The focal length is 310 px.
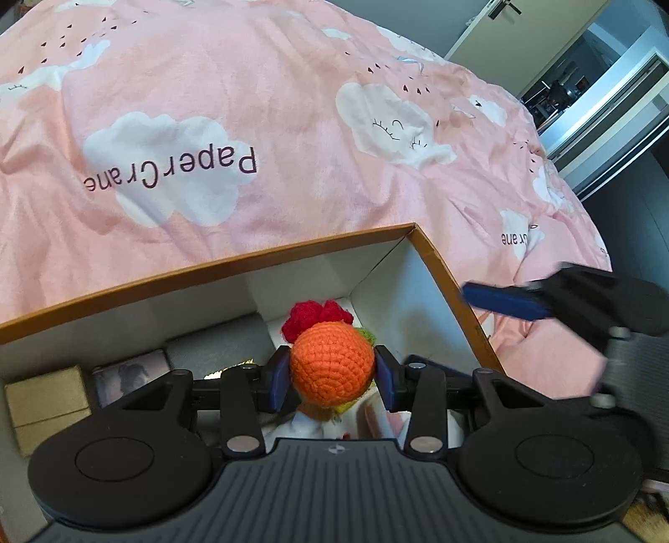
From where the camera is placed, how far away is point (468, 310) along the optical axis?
196 millimetres

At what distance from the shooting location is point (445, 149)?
44.7 cm

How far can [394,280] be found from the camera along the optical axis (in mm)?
246

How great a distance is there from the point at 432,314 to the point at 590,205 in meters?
2.018

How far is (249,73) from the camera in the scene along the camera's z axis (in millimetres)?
254

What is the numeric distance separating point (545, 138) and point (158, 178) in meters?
3.357

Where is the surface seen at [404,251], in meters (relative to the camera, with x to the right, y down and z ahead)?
(0.052, -0.020, 0.229)

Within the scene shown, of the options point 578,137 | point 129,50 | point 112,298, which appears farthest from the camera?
point 578,137

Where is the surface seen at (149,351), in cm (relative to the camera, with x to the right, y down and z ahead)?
(-12.5, 4.9, 18.0)

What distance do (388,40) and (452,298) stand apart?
808 mm

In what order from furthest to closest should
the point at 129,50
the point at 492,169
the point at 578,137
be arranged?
1. the point at 578,137
2. the point at 492,169
3. the point at 129,50

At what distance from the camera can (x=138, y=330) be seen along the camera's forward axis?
14.7 cm

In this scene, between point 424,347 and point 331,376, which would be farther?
point 424,347

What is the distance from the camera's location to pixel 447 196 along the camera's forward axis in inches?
15.46

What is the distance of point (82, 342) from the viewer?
12.3 cm

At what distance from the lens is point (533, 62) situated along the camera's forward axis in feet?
4.768

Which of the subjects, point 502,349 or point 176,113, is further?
point 502,349

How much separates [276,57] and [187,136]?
0.143 metres

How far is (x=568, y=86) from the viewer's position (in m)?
2.410

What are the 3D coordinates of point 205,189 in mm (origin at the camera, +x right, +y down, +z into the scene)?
(-111, -77, 245)

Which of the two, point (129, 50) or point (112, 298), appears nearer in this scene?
point (112, 298)

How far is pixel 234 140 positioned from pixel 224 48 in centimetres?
12.9
